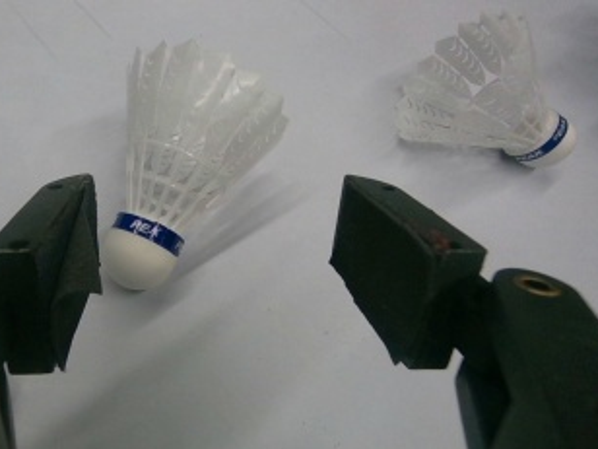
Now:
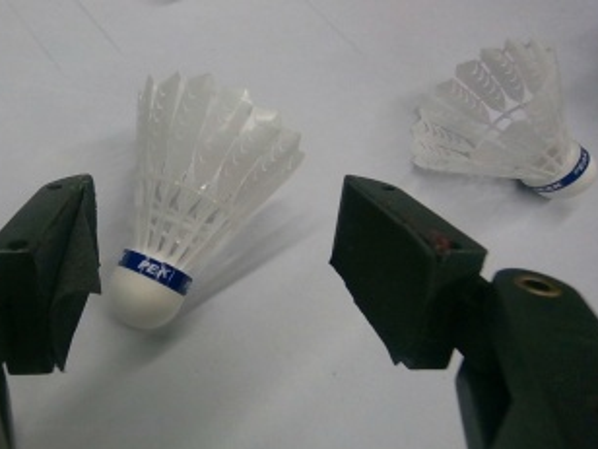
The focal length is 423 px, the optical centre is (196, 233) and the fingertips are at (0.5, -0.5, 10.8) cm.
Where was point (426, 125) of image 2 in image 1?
[409, 101]
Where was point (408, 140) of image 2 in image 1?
[393, 116]
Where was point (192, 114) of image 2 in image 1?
[177, 79]
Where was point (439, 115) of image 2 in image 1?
[422, 91]
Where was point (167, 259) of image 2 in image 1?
[159, 219]
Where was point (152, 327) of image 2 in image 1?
[147, 288]
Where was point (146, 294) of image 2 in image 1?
[140, 254]
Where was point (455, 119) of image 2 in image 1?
[437, 94]
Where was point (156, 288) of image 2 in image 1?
[149, 248]
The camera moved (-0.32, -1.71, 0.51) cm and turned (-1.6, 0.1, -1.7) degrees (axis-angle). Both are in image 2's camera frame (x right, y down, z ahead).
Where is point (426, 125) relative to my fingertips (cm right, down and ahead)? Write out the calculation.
Same point in image 1: (409, 101)
Lens distortion: small
With the camera's turn undone = (409, 101) rotated by (1.6, -0.1, 1.7) degrees = (414, 94)
Disparity in y = 94 - 125 = -31 px
Pixels from centre = 94 - 233 = -139 px
Depth = (focal length * move down - pixels from centre * move ahead) / disparity = (423 * (-1.71) - (-139) * 0.51) / (-31) = (-723.33 - (-70.89)) / (-31) = -652.44 / (-31) = 21.0 cm
Right of the camera = (x - centre x) * depth / focal length = (426 - 196) * 21.0 / 423 = 11.4 cm
Down from the camera = (y - centre y) * depth / focal length = (125 - 233) * 21.0 / 423 = -5.4 cm
From the fingertips = (right, down, depth) - fingertips = (11.4, -5.4, 21.0) - (0.5, -0.5, 10.8) = (10.9, -4.9, 10.2) cm
Would closing now pinch that exact spot? no
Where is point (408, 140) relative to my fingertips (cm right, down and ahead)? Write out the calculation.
Same point in image 1: (393, 116)
Lens distortion: small
With the camera's turn undone = (393, 116) rotated by (1.6, -0.1, 1.7) degrees = (397, 109)
Disparity in y = 109 - 140 = -31 px
Pixels from centre = 109 - 233 = -124 px
Depth = (focal length * move down - pixels from centre * move ahead) / disparity = (423 * (-1.71) - (-124) * 0.51) / (-31) = (-723.33 - (-63.24)) / (-31) = -660.09 / (-31) = 21.3 cm
Right of the camera = (x - centre x) * depth / focal length = (408 - 196) * 21.3 / 423 = 10.7 cm
Down from the camera = (y - centre y) * depth / focal length = (140 - 233) * 21.3 / 423 = -4.7 cm
From the fingertips = (right, down, depth) - fingertips = (10.7, -4.7, 21.3) - (0.5, -0.5, 10.8) = (10.2, -4.2, 10.5) cm
Would closing now pinch that exact spot? no
